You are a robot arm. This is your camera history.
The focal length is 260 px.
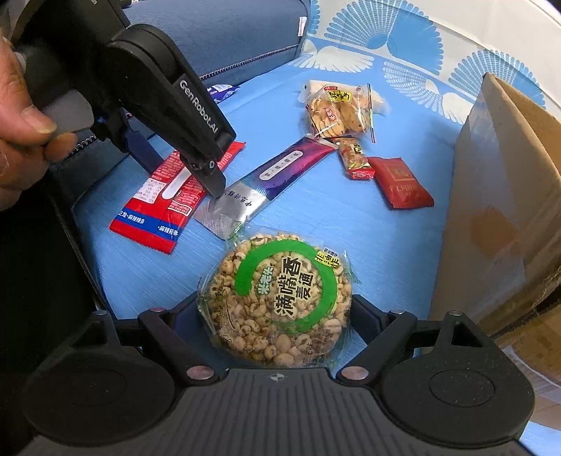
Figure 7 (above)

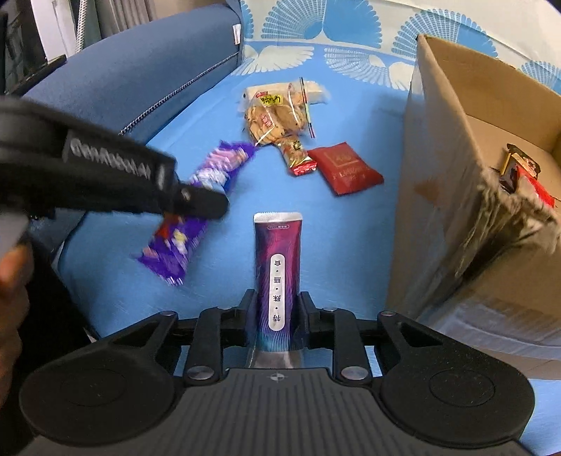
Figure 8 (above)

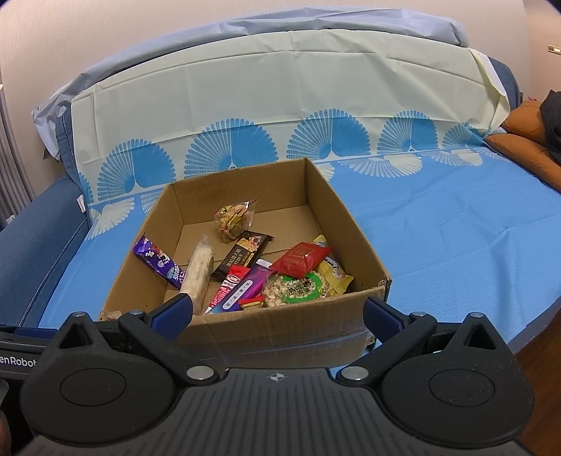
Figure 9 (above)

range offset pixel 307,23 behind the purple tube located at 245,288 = 29.0cm
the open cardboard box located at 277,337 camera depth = 21.9cm
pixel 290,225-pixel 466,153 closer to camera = pixel 290,225
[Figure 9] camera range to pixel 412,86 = 69.7cm
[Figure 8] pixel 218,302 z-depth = 17.8cm
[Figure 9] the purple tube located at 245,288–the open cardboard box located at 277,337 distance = 12.2cm
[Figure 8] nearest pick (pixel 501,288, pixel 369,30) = pixel 501,288
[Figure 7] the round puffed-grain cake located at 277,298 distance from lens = 10.7cm
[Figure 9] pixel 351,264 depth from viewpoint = 30.8cm
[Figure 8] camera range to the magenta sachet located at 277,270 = 11.7cm
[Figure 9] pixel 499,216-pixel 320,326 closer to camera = pixel 320,326
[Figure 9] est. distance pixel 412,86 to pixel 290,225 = 68.3cm
